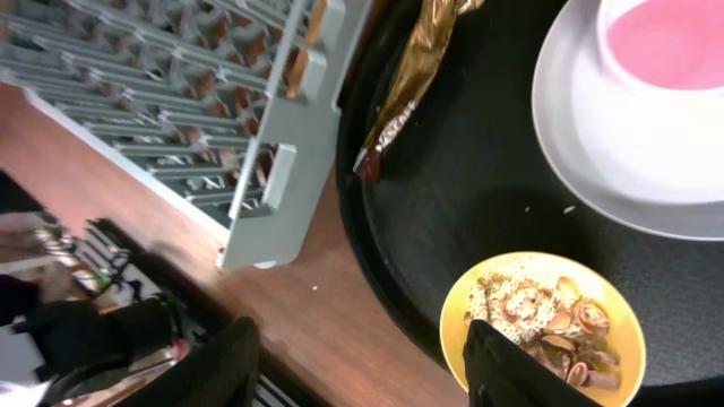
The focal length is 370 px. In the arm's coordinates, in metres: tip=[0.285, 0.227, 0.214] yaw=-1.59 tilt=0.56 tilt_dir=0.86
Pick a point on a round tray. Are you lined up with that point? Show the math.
Round tray: pixel (468, 202)
Spot straight below the gripper: (481, 227)
Gap right in the picture ≈ -0.010 m
Gap up in the picture ≈ 0.019 m
Picture right, in the arm's axes = (cos(yaw), sin(yaw)) = (cos(-1.59), sin(-1.59)) = (-0.019, -1.000)
Picture up, in the arm's axes = (-sin(yaw), cos(yaw)) = (1.000, -0.019)
Move = gap right × picture right + gap up × picture up = -0.010 × (-0.019, -1.000) + 0.019 × (1.000, -0.019) = (0.019, 0.010) m
New position = tip + move = (0.285, 0.227) + (0.019, 0.010) = (0.304, 0.237) m
Length of the move = √(0.019² + 0.010²) = 0.021 m
Lined up (within 0.02 m)? 0.021 ≥ 0.02, so no
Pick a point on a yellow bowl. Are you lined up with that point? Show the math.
Yellow bowl: pixel (549, 266)
Spot straight below the gripper: (481, 227)
Gap right in the picture ≈ 0.048 m
Gap up in the picture ≈ -0.023 m
Picture right, in the arm's axes = (cos(yaw), sin(yaw)) = (cos(-1.59), sin(-1.59)) = (-0.019, -1.000)
Picture up, in the arm's axes = (-sin(yaw), cos(yaw)) = (1.000, -0.019)
Move = gap right × picture right + gap up × picture up = 0.048 × (-0.019, -1.000) + (-0.023) × (1.000, -0.019) = (-0.024, -0.048) m
New position = tip + move = (0.285, 0.227) + (-0.024, -0.048) = (0.261, 0.179) m
Length of the move = √((-0.024)² + (-0.048)²) = 0.054 m
Lined up (within 0.02 m)? 0.054 ≥ 0.02, so no
